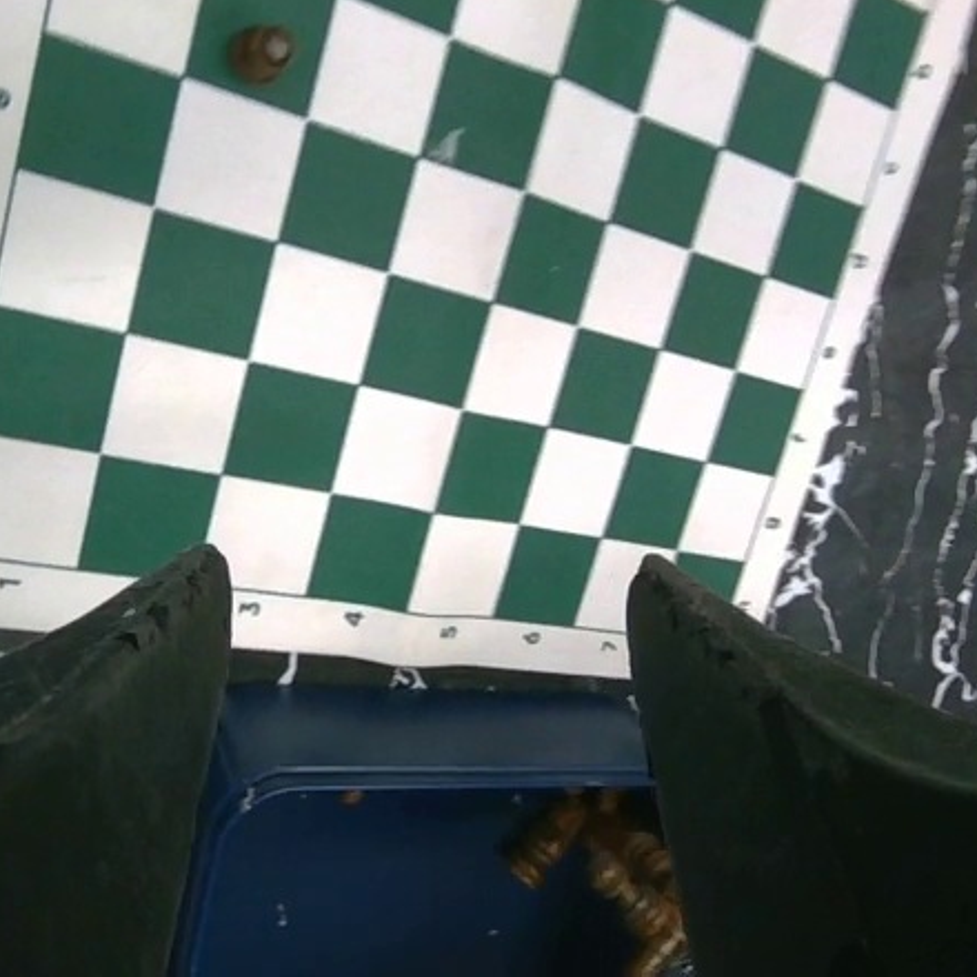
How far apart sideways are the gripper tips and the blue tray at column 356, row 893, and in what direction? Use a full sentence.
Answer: Taken left-right from the claw, the blue tray at column 356, row 893 is located 1.2 in to the left.
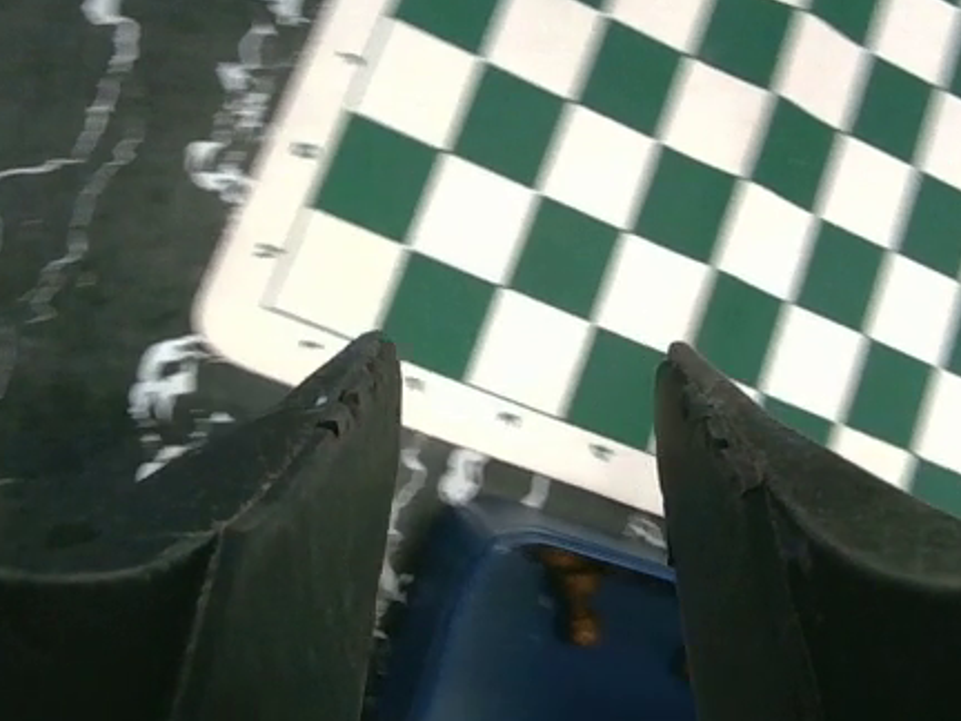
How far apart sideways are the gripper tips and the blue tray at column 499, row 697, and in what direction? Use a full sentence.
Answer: Taken left-right from the claw, the blue tray at column 499, row 697 is located 0.5 in to the left.
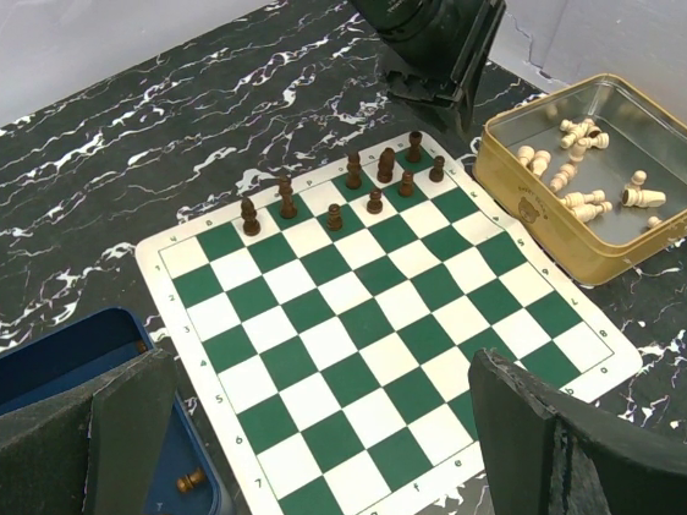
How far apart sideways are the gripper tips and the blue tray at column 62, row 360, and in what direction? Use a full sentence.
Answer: Taken left-right from the claw, the blue tray at column 62, row 360 is located 8.4 in to the left.
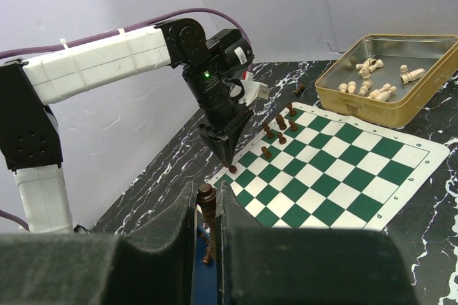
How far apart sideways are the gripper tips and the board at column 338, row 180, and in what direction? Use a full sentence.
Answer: Taken left-right from the claw, the board at column 338, row 180 is located 7.9 in to the right.
